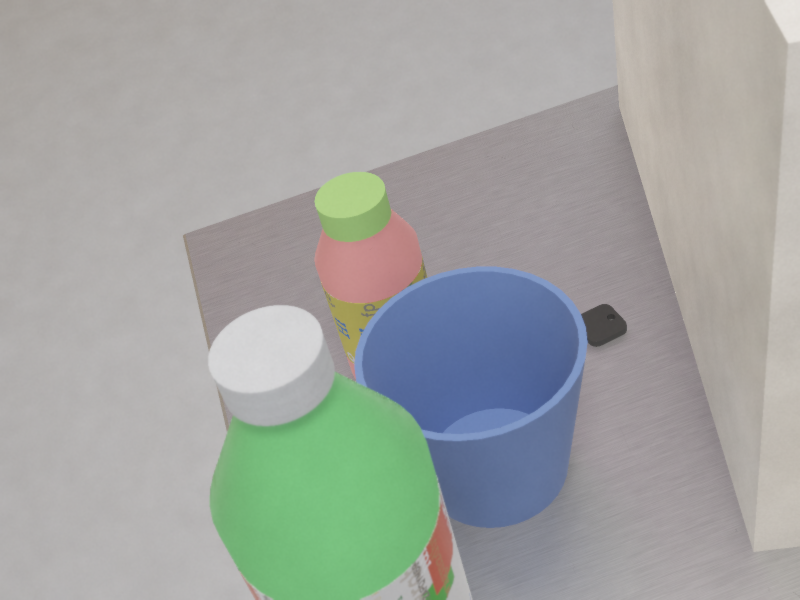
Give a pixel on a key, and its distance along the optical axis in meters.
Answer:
[603,325], 0.485 meters

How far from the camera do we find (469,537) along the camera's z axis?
16.63 inches

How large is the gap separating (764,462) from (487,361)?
5.12 inches

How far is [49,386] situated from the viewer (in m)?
1.760

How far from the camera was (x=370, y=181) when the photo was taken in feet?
1.431

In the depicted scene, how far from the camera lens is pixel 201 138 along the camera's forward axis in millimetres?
2217

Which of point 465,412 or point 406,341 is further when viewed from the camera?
point 465,412

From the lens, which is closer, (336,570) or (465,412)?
(336,570)

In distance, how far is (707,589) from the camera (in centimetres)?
38.6

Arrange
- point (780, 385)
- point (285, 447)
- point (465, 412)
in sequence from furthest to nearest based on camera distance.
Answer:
point (465, 412)
point (780, 385)
point (285, 447)

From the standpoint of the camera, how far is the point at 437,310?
431 mm

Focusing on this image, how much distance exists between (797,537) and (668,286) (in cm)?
14.8

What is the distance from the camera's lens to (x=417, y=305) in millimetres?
426

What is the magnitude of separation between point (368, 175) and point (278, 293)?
13.2 centimetres

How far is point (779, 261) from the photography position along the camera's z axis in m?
0.291

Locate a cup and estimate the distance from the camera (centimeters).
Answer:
[481, 381], 45.4 centimeters

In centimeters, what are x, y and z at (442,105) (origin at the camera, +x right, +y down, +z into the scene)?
(8.7, -39.7, 212.7)

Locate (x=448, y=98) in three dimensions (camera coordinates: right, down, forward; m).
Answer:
(0.100, -0.414, 2.141)

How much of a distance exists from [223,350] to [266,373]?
16mm
